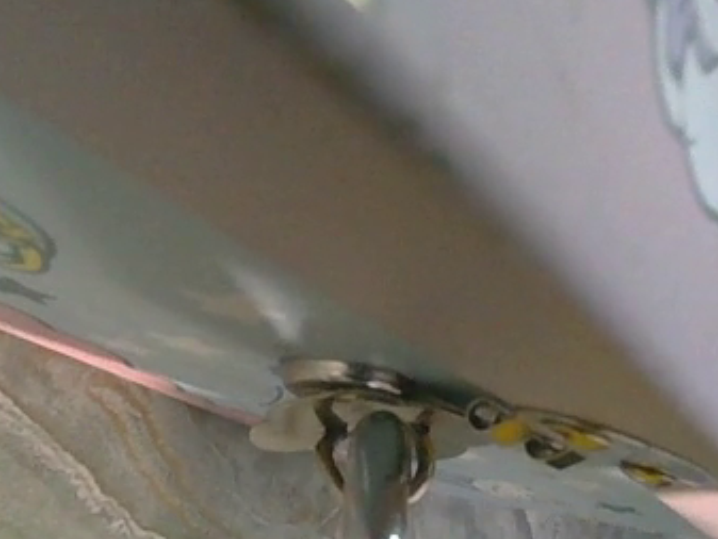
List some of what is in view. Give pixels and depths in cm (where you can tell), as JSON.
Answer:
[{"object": "shackle", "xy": [378, 537]}, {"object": "hasp", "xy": [382, 393], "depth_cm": 7.2}]

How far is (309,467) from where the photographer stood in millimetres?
133

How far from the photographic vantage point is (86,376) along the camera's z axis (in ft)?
0.33

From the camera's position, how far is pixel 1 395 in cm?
9.2

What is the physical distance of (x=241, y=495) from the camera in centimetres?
12.1

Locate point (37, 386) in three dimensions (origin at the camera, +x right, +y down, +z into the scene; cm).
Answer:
(-3.6, 1.3, 9.5)

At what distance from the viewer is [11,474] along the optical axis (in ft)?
0.30

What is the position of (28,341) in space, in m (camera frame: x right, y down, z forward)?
(-0.037, 0.008, 0.094)

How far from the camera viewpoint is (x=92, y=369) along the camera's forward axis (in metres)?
0.10

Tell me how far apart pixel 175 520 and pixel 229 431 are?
0.047ft

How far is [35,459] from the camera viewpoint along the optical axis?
9.5cm

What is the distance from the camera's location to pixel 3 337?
92 mm
